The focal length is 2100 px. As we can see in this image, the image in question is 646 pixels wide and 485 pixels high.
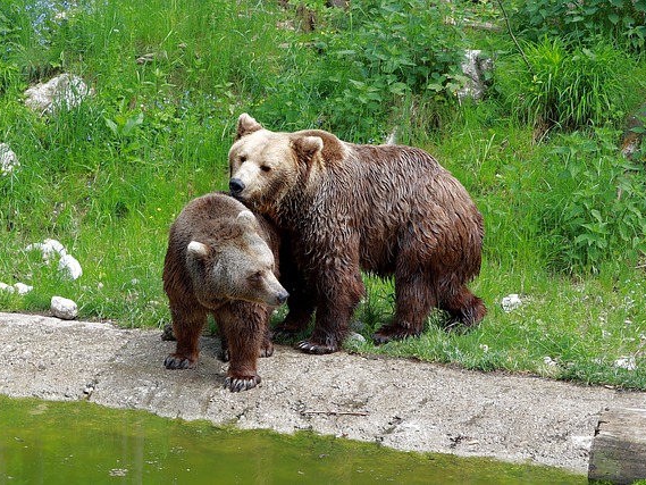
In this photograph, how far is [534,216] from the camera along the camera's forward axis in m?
17.3

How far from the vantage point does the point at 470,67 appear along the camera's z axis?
65.6ft

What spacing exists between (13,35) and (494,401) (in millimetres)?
10428

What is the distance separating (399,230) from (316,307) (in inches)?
31.9

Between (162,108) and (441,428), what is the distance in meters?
9.41

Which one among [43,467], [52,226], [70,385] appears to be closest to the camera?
[43,467]

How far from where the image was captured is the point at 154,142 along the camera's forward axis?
19.5 m

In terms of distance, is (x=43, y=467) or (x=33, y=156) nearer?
(x=43, y=467)

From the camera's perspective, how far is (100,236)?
17478 millimetres

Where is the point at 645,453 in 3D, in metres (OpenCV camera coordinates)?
(1.44, 0.94, 9.36)

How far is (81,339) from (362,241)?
2009mm

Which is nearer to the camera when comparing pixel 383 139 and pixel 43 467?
pixel 43 467

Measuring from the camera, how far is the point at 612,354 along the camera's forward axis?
1353cm

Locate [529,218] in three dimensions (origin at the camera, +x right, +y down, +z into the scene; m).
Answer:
(1.70, -0.20, 17.29)

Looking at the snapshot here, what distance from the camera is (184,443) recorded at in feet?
36.5

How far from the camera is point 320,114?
1953cm

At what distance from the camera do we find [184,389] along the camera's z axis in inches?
484

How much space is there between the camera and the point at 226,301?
12.2 metres

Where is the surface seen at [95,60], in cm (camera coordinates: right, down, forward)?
(-225, -180, 2079)

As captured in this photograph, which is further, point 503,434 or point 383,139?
point 383,139

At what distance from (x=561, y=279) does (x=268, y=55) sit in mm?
6029

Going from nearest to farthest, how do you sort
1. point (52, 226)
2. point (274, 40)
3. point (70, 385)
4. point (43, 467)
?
point (43, 467) → point (70, 385) → point (52, 226) → point (274, 40)

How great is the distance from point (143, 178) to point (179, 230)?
5827 millimetres
